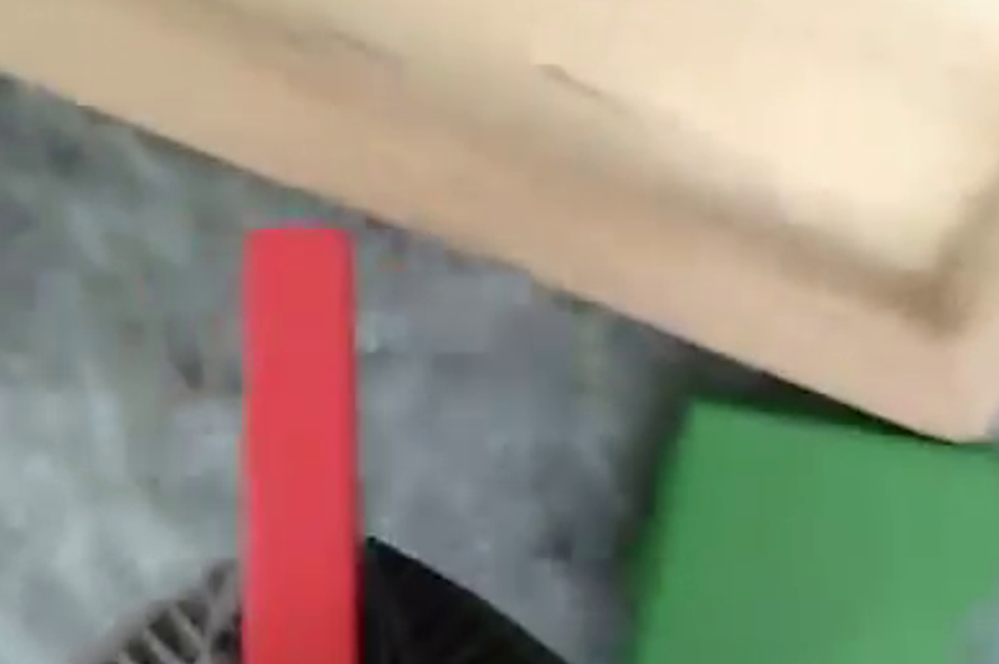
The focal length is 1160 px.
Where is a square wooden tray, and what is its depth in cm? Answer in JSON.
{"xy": [832, 99], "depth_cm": 11.3}
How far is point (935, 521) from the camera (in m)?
0.125
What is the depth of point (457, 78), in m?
0.111
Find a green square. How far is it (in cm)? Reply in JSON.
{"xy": [822, 564], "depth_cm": 12.7}
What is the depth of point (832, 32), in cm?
11.0
